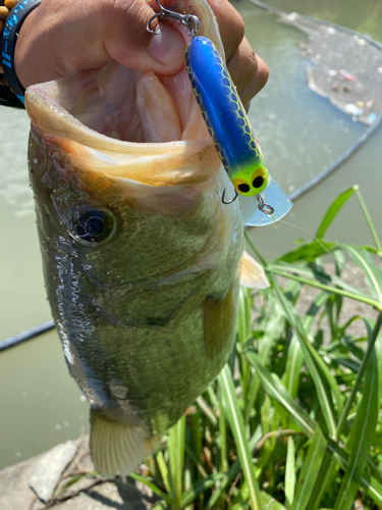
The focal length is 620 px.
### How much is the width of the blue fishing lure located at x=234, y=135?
17 millimeters

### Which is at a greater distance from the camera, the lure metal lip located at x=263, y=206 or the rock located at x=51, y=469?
the rock

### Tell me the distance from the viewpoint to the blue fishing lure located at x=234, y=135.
257 millimeters

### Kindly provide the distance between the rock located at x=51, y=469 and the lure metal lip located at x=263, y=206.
443 millimeters

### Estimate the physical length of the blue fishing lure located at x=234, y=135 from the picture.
84 millimeters

